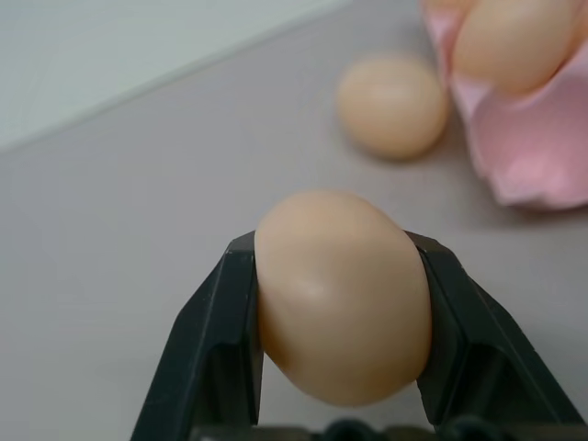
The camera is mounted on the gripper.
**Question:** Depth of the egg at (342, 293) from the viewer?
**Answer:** It's about 0.07 m away.

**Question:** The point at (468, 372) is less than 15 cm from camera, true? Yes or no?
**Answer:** yes

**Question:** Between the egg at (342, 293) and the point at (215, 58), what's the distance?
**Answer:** They're about 0.20 m apart.

